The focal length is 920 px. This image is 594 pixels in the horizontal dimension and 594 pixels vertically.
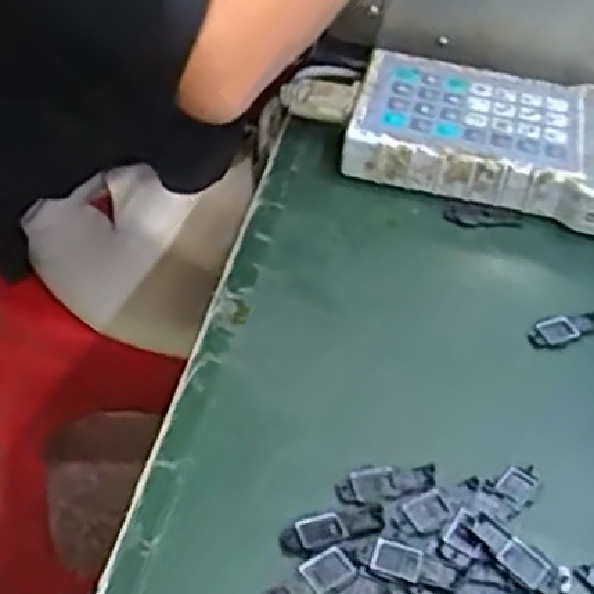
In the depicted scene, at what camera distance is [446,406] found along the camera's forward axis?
0.39 metres

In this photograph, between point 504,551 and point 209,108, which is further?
point 209,108

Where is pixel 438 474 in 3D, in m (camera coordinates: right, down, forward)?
(0.057, 0.071, 0.365)

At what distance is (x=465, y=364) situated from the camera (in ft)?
1.35

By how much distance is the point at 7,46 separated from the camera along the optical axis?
65.5 cm

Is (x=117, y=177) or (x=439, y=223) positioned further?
(x=117, y=177)

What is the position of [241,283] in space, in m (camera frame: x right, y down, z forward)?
(-0.026, -0.006, 0.437)

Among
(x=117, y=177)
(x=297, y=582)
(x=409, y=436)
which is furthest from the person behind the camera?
(x=117, y=177)

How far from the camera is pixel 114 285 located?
0.73 metres

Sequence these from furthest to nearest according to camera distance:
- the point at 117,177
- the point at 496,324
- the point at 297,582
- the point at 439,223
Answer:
the point at 117,177 → the point at 439,223 → the point at 496,324 → the point at 297,582

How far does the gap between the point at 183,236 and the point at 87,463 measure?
0.60 meters

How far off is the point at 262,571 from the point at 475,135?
0.27 m

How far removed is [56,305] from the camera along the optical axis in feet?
2.56

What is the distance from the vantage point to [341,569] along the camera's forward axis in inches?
13.15

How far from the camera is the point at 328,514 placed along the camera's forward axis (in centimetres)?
34.9

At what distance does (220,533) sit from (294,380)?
0.08 m

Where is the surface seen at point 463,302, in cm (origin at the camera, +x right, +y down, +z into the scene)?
(8.0, 0.3, 44.0)

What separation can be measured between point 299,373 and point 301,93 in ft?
0.62

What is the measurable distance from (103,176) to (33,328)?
20.1cm

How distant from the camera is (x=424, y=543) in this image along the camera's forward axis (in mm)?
341

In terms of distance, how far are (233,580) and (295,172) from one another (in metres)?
0.24

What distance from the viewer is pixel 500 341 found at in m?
0.42

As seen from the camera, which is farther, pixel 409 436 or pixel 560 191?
pixel 560 191
